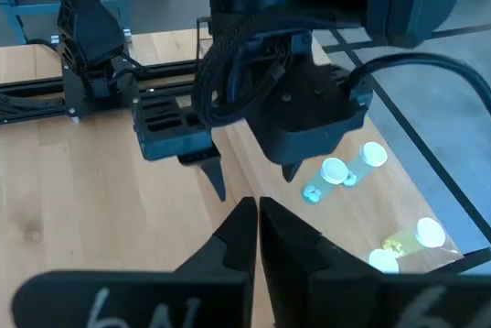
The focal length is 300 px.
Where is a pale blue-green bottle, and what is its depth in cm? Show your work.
Location: (329, 178)
Endpoints: (316, 173), (332, 189)
Size in pixels = √((332 − 316)² + (189 − 173)²) = 23 px
Physical size ≈ 2.4 cm
Distance = focal length × physical size ÷ size in pixels = 300 × 2.4 ÷ 23 = 31.3 cm
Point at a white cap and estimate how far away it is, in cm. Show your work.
Location: (431, 235)
Endpoints: (416, 228), (445, 238)
Size in pixels = √((445 − 416)² + (238 − 228)²) = 31 px
Physical size ≈ 2.8 cm
Distance = focal length × physical size ÷ size in pixels = 300 × 2.8 ÷ 31 = 27.1 cm
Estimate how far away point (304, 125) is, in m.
0.16
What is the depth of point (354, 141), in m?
0.40
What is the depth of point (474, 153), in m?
1.76
